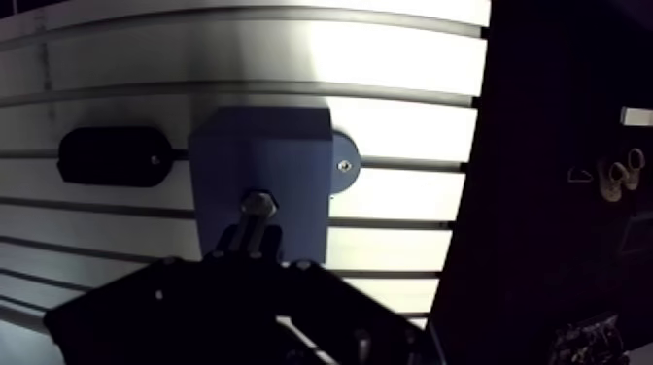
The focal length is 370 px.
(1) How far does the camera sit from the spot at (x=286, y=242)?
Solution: 20.2 centimetres
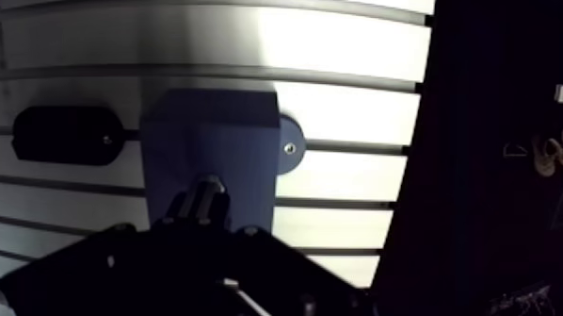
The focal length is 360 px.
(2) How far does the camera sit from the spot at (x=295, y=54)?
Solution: 23.3 centimetres
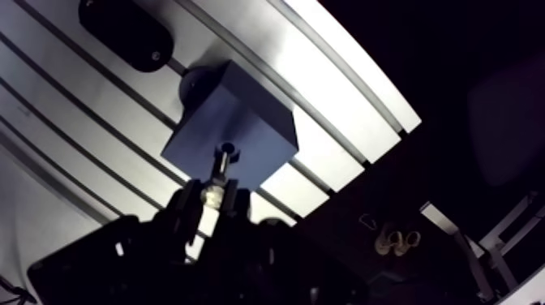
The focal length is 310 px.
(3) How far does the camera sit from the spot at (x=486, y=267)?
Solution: 191.8 centimetres
